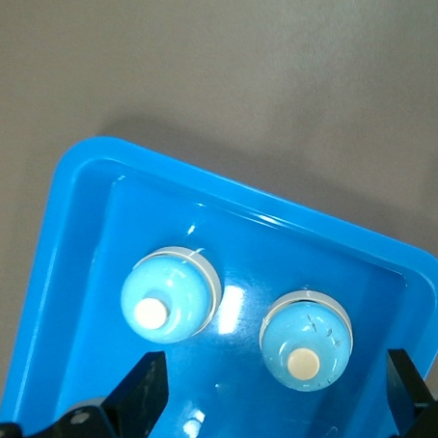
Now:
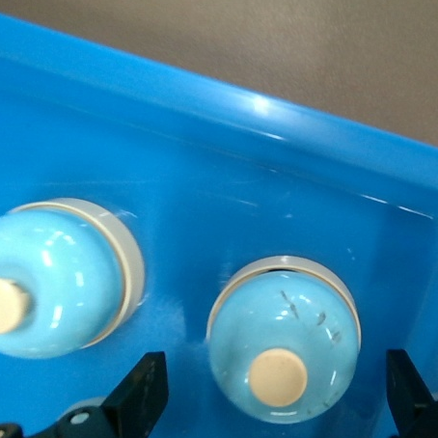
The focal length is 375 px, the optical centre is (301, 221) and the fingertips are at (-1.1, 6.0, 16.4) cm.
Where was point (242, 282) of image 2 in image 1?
[283, 306]
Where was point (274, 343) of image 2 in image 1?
[302, 344]
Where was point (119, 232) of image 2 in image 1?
[208, 267]
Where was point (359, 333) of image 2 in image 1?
[352, 340]
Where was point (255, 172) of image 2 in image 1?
[293, 242]
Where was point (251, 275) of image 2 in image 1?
[289, 302]
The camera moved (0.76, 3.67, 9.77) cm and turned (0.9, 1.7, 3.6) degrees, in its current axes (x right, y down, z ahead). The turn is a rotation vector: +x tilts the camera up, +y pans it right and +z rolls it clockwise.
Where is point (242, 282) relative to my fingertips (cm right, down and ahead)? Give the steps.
Match in image 1: (283, 306)
Lens distortion: small
Without the rotation = (283, 306) rotated by (-0.9, -1.7, -3.6) degrees = (277, 314)
Disparity in x = 277 − 242 = 35 px
Pixels from centre = 277 − 301 = -24 px
Depth = (focal length × move right − pixels from centre × move ahead) ÷ disparity = (375 × 0.76 − (-24) × 9.77) ÷ 35 = (285 − (-234.48)) ÷ 35 = 519.48 ÷ 35 = 14.8 cm
Right of the camera = (x − centre x) × depth ÷ focal length = (242 − 301) × 14.8 ÷ 375 = -2.3 cm
Down from the camera = (y − centre y) × depth ÷ focal length = (282 − 221) × 14.8 ÷ 375 = 2.4 cm
From the fingertips = (right, down, depth) − fingertips = (-2.3, 2.4, 14.8) − (-1.1, 6.0, 16.4) = (-1.2, -3.6, -1.6) cm
Between the fingers? no
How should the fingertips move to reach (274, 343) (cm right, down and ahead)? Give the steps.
Match in image 1: (302, 344)
Lens distortion: small
Without the rotation = (302, 344) rotated by (-0.9, -1.7, -3.6) degrees = (299, 351)
Disparity in x = 299 − 274 = 25 px
Pixels from centre = 299 − 301 = -2 px
Depth = (focal length × move right − pixels from centre × move ahead) ÷ disparity = (375 × 0.76 − (-2) × 9.77) ÷ 25 = (285 − (-19.54)) ÷ 25 = 304.54 ÷ 25 = 12.2 cm
Right of the camera = (x − centre x) × depth ÷ focal length = (274 − 301) × 12.2 ÷ 375 = -0.9 cm
Down from the camera = (y − centre y) × depth ÷ focal length = (343 − 221) × 12.2 ÷ 375 = 4.0 cm
From the fingertips = (right, down, depth) − fingertips = (-0.9, 4.0, 12.2) − (-1.1, 6.0, 16.4) = (0.2, -2.0, -4.2) cm
Between the fingers? no
